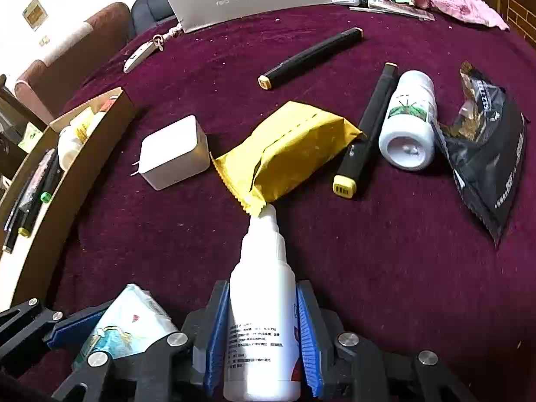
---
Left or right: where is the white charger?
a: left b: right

a

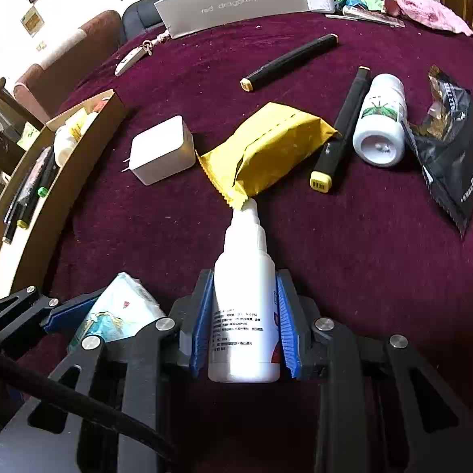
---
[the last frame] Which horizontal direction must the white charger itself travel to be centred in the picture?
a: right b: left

a

